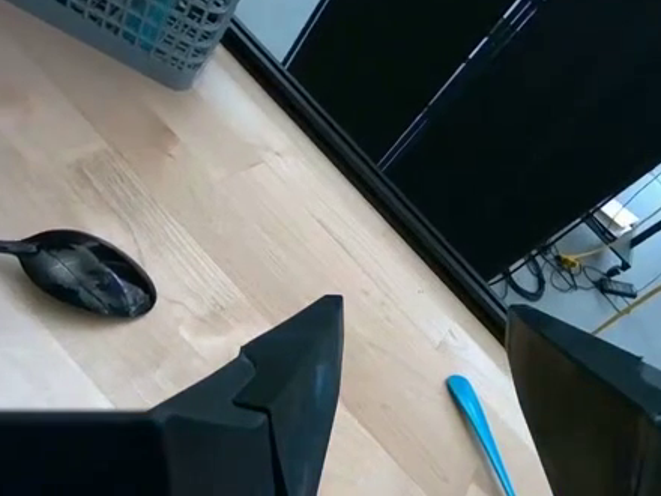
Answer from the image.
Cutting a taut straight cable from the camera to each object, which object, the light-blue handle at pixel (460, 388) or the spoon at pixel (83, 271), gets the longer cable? The light-blue handle
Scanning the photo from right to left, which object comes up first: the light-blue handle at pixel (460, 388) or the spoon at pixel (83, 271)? The light-blue handle
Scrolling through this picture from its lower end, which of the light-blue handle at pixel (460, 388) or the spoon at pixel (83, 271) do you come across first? The light-blue handle
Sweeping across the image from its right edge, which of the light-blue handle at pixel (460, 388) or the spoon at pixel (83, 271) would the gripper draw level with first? The light-blue handle
